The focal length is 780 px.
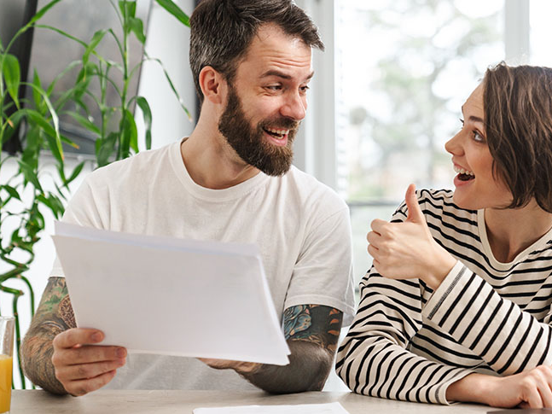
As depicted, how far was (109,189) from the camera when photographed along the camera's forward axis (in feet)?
5.51

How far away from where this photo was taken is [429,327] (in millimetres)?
1448

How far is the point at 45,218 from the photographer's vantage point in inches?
99.7

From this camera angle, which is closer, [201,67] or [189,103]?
[201,67]

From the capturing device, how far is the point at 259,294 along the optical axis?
1.02 m

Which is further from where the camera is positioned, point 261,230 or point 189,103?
point 189,103

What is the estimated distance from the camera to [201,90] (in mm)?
1823

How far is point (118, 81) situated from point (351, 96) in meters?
1.52

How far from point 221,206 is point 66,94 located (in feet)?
2.55

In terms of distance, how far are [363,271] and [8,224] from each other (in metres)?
2.08

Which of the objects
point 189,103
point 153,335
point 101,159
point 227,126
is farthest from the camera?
point 189,103

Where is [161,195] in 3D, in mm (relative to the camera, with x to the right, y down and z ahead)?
(-245, -24, 1683)

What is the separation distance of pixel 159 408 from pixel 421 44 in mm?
3085

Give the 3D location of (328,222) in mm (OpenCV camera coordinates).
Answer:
(112, 32, 1643)

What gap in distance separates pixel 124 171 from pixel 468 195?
742 mm

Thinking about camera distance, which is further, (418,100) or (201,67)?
(418,100)

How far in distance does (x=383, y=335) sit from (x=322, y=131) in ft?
8.62

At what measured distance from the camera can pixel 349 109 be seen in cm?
397

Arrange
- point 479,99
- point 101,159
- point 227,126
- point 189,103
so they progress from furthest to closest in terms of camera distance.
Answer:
point 189,103
point 101,159
point 227,126
point 479,99

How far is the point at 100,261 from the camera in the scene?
1.04 meters

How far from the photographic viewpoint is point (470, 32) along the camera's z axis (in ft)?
12.6

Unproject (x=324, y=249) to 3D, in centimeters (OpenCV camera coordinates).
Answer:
(10, 9, 160)

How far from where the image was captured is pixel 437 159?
387cm
